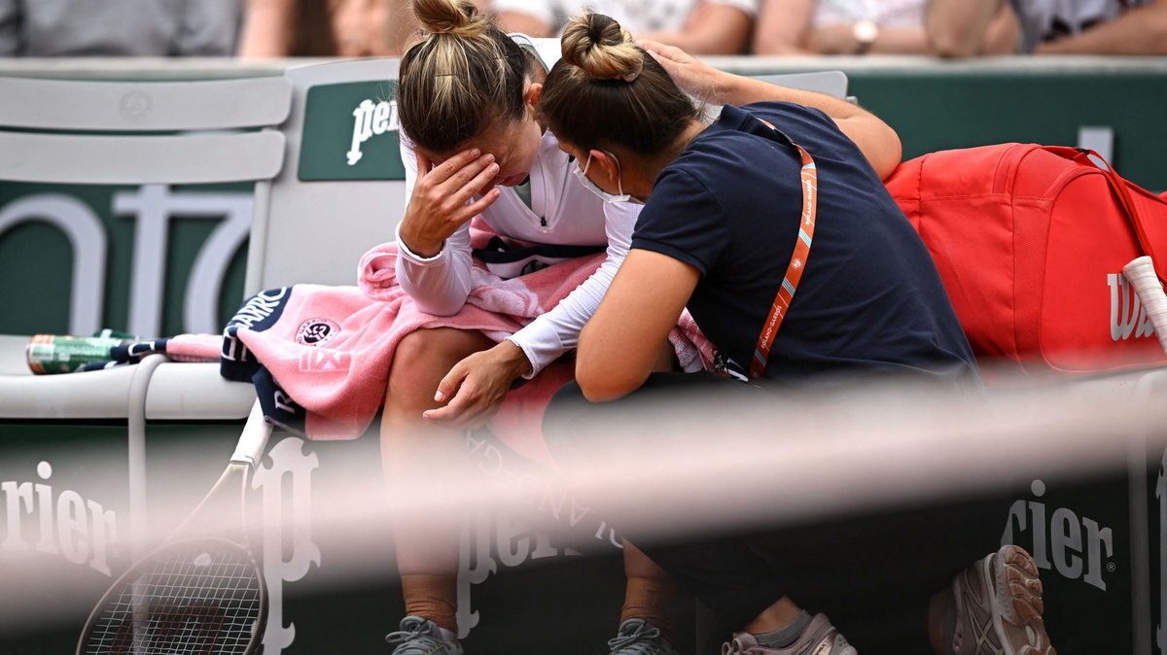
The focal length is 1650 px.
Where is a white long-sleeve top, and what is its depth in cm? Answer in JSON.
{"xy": [529, 224], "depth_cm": 293.2}
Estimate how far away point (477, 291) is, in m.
2.88
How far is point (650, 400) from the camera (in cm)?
251.7
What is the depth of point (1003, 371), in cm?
261.3
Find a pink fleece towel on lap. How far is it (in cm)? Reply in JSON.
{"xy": [374, 323], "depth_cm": 287.5}
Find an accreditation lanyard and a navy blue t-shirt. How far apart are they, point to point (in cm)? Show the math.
Accreditation lanyard: pixel (794, 261), depth ≈ 242.4 cm
Navy blue t-shirt: pixel (844, 261), depth ≈ 244.0 cm
Offset across the image ≈ 7.6 cm
Depth offset = 244.0 - 242.4 = 1.6 cm
Straight-line distance = sqrt(offset across the image^2 + depth offset^2) = sqrt(7.6^2 + 1.6^2) = 7.8 cm
